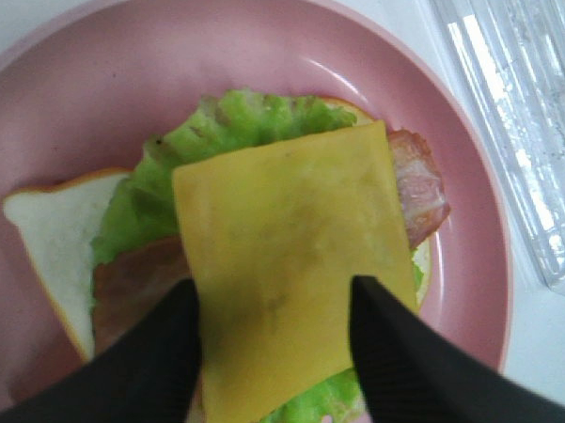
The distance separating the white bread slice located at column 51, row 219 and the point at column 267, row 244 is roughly 6.1 centimeters.
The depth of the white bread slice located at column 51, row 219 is 13.0 centimeters.
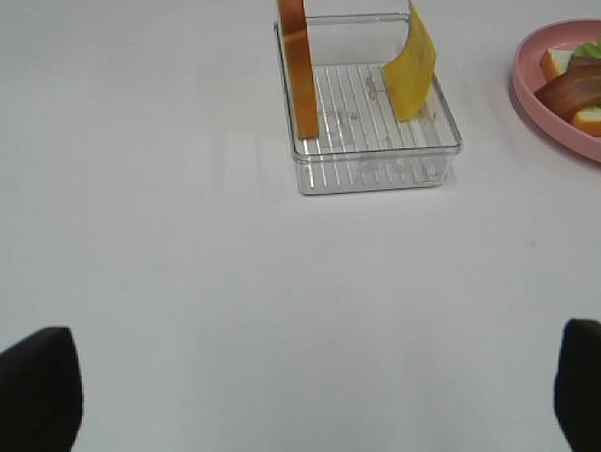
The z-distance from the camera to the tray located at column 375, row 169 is 46.4 centimeters.
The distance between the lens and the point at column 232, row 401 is 36.7 centimeters.
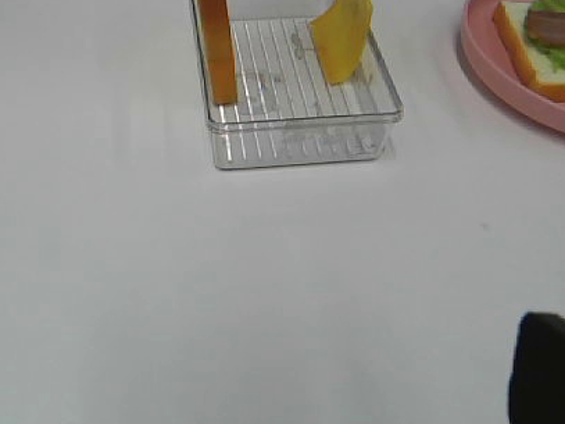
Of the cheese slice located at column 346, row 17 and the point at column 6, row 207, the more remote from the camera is the cheese slice located at column 346, row 17.
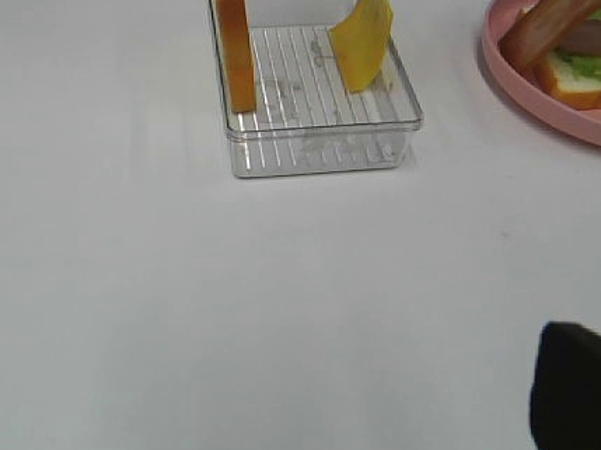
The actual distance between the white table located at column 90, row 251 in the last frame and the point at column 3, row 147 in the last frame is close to 11.6 centimeters.
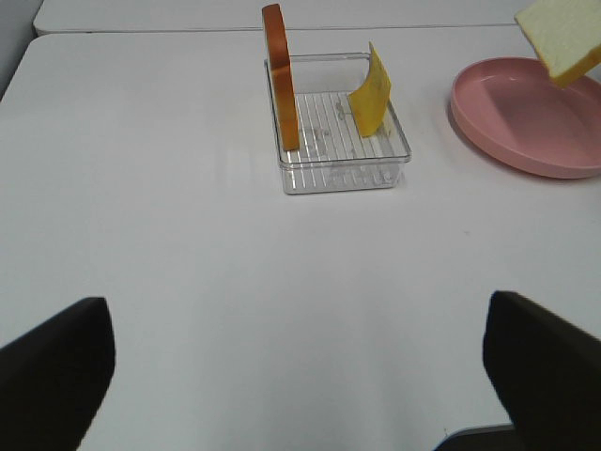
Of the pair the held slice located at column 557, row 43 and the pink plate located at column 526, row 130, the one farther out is the pink plate.
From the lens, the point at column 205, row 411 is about 33.4 centimeters away.
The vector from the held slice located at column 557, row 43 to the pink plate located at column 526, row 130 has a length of 12.1 centimeters.
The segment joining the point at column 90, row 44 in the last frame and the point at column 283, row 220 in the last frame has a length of 41.4 centimeters.
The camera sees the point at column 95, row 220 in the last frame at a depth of 44.7 centimeters.
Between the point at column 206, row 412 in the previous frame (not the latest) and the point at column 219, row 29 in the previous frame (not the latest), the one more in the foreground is the point at column 206, row 412 in the previous frame (not the latest).
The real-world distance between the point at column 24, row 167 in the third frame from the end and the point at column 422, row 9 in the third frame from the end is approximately 37.0 centimeters.
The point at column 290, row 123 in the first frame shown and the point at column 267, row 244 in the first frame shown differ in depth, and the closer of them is the point at column 267, row 244 in the first frame shown.
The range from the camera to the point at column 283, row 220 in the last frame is 45.4 centimeters.
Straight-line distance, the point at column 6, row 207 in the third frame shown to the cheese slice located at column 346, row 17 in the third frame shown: 28.5 centimeters.
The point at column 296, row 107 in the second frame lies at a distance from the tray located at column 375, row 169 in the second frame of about 8.3 centimeters.
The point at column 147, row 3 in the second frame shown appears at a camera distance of 65.5 centimeters.
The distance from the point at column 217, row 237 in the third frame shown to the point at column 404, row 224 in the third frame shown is 12.3 centimeters.
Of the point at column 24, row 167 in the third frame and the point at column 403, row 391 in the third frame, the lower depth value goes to the point at column 403, row 391 in the third frame.
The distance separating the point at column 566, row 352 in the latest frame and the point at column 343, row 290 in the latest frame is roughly 31.7 centimeters.
